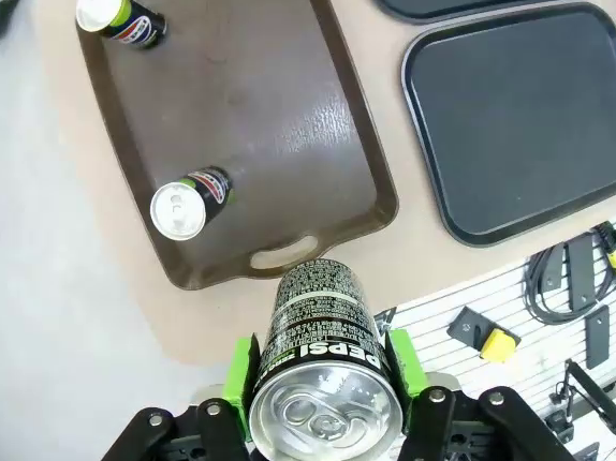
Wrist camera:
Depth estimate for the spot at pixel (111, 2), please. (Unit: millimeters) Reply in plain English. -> From where the picture was taken, the spot at pixel (111, 2) is about 276 mm away.
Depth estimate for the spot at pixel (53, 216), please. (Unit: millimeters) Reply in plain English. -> From where the picture was taken, the spot at pixel (53, 216) is about 515 mm away.
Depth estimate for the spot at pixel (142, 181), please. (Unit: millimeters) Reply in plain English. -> From where the picture was taken, the spot at pixel (142, 181) is about 431 mm away.
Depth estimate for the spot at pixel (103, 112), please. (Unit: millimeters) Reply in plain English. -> From where the picture was taken, the spot at pixel (103, 112) is about 396 mm away.
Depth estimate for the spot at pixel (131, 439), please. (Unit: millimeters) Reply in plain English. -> From where the picture was taken, the spot at pixel (131, 439) is about 91 mm away.
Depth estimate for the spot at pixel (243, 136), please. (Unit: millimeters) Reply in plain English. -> From where the picture was taken, the spot at pixel (243, 136) is about 421 mm away.
